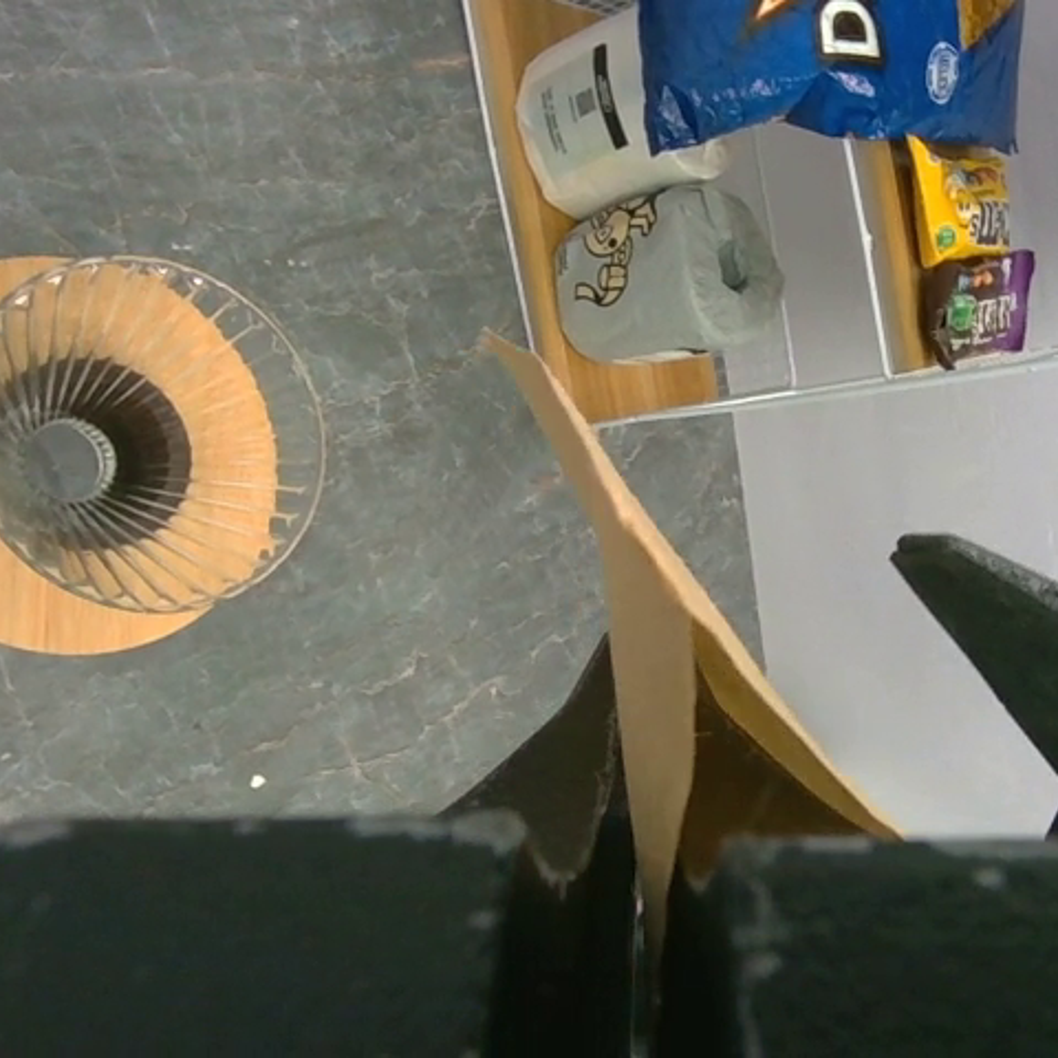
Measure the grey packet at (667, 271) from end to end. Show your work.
True size: about 14.1 cm
Endpoints: (559, 282), (771, 262)
Apparent size = sqrt((771 - 559)^2 + (282 - 262)^2) = 213 px
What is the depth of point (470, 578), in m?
0.58
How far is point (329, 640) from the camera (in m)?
0.51
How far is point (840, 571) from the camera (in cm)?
81.6
